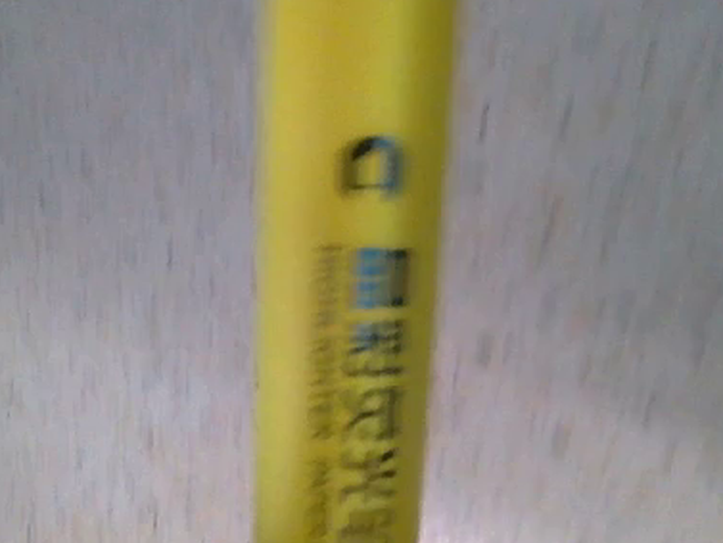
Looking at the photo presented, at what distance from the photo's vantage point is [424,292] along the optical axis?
0.06 m

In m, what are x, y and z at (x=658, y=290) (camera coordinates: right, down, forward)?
(0.055, 0.004, 0.142)

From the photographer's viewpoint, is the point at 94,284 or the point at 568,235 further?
the point at 94,284

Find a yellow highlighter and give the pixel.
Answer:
[355, 233]

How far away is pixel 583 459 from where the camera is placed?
148mm

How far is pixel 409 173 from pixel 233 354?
155 mm

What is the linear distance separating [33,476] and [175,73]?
15.4 cm

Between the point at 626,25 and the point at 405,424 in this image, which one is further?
the point at 626,25

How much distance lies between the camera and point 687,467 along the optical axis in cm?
13.8

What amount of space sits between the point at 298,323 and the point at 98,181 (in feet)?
0.67

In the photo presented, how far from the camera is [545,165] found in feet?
0.51

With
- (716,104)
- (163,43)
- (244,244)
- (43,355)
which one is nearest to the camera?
(716,104)

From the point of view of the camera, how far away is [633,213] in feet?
0.47

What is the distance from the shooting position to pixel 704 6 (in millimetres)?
139

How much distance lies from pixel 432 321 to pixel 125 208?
0.626ft

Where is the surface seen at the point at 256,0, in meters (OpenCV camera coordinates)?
(-0.028, -0.072, 0.204)

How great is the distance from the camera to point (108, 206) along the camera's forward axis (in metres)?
0.24

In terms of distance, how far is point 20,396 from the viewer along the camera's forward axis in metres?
0.27
